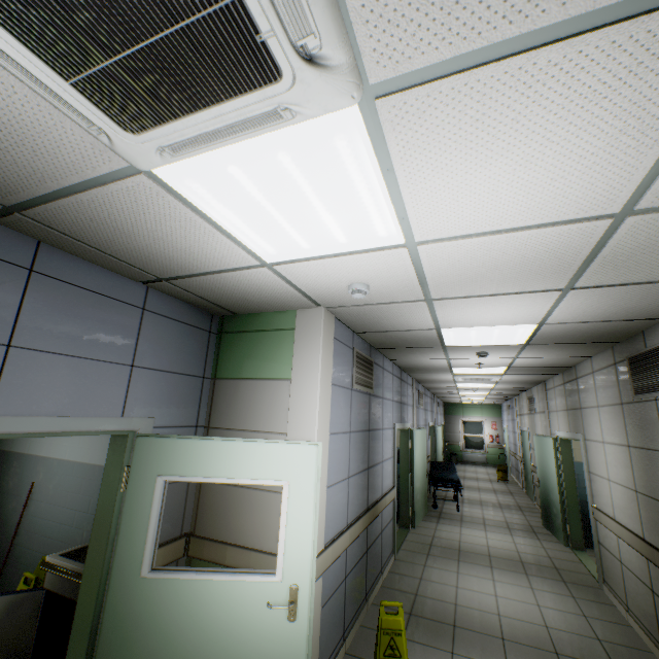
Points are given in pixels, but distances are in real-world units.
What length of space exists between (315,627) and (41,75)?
3.70 metres

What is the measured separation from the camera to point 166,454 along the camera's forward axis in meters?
2.57

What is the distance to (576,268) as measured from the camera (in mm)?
2137

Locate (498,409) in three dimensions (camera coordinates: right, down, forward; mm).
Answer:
(9333, 4397, 18156)

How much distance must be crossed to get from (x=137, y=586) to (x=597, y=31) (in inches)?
143

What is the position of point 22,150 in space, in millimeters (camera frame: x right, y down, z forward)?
(-1276, -742, 1368)

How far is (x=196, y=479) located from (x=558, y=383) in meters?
6.99

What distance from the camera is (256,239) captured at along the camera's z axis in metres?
1.98

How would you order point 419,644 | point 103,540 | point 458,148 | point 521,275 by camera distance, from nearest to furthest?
point 458,148
point 521,275
point 103,540
point 419,644

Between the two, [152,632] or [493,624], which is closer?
[152,632]

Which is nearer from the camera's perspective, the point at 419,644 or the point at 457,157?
the point at 457,157

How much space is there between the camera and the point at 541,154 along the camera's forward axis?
125cm

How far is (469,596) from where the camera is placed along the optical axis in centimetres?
446

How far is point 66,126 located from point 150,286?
1.77 meters

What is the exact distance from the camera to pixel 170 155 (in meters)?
1.29

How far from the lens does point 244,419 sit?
324 centimetres

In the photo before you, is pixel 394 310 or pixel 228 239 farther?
pixel 394 310

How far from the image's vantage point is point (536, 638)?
12.0 feet

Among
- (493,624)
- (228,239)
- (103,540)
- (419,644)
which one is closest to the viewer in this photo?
(228,239)

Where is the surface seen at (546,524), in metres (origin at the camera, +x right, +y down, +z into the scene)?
(4.89, 4.40, 7.44)

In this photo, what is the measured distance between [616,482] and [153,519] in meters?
5.34

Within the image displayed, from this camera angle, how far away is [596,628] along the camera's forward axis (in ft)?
12.8

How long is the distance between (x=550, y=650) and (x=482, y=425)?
16.3 meters
